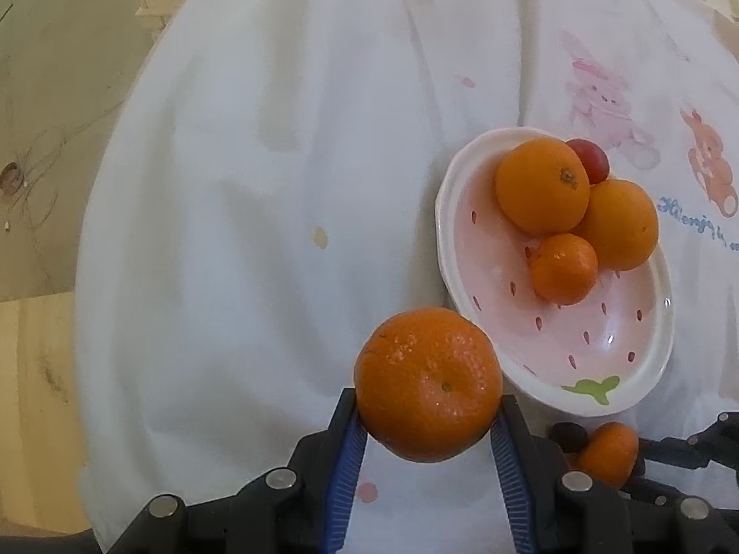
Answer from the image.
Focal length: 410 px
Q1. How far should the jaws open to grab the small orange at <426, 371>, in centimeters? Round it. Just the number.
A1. 4

